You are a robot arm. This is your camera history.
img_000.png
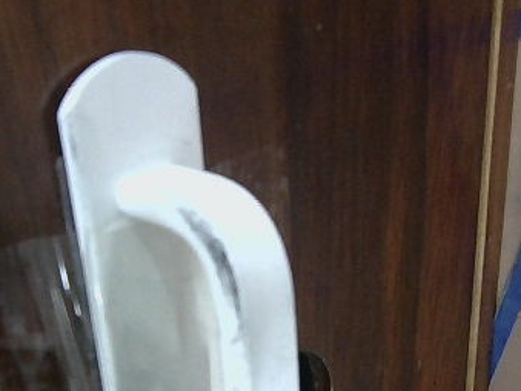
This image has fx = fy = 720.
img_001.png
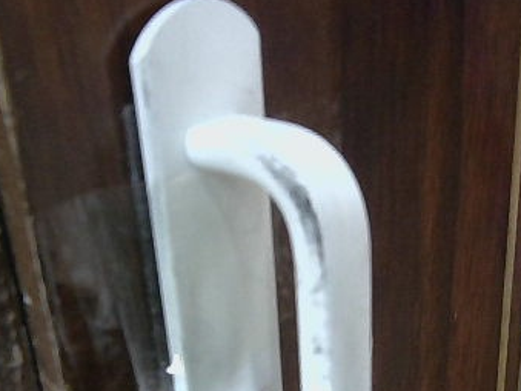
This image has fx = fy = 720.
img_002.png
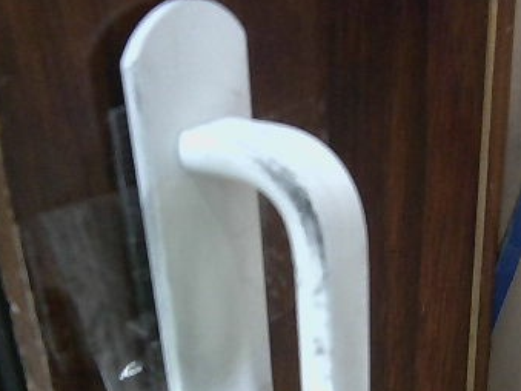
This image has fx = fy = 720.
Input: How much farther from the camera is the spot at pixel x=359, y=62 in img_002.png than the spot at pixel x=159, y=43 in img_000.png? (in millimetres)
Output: 52 millimetres
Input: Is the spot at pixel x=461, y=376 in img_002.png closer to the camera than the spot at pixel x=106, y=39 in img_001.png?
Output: no
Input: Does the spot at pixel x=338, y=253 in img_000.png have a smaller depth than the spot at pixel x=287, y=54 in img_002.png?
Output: no
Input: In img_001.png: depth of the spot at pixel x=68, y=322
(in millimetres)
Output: 127 millimetres
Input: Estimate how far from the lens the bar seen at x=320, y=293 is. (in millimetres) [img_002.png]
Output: 121 millimetres
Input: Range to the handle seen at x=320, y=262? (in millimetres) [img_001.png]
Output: 118 millimetres
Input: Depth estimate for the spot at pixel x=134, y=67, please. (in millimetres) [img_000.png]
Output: 132 millimetres
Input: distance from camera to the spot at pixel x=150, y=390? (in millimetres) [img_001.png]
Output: 139 millimetres
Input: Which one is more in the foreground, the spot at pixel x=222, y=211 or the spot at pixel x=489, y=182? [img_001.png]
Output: the spot at pixel x=222, y=211
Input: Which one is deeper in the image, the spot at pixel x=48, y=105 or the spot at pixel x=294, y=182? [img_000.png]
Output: the spot at pixel x=294, y=182
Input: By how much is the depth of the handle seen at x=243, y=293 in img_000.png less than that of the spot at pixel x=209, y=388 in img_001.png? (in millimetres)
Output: 28 millimetres
